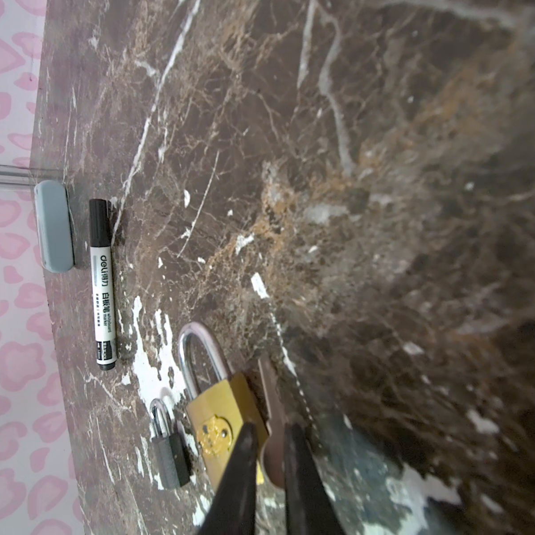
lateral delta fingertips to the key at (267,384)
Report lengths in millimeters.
right: 1 millimetre
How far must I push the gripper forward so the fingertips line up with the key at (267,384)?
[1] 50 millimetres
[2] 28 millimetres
2
